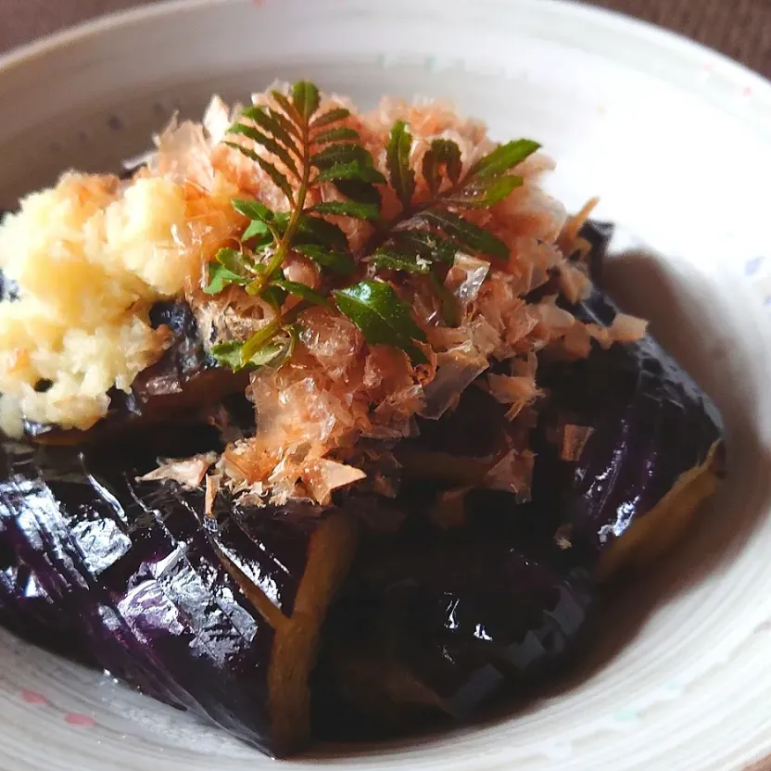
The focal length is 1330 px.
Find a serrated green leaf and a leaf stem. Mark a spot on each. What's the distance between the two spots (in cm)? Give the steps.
Serrated green leaf: at (465, 233), depth ≈ 21.8 cm
Leaf stem: at (289, 224), depth ≈ 21.1 cm
Gap in the image plane ≈ 2.9 cm
Depth gap = 21.8 − 21.1 = 0.7 cm
Total distance = √(gap in the image plane² + depth gap²) = √(2.9² + 0.7²) = 3.0 cm
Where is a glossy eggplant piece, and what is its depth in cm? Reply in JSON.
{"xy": [151, 580], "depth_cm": 20.7}
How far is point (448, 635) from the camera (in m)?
0.21
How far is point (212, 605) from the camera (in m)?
0.20
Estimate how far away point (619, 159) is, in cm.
27.9
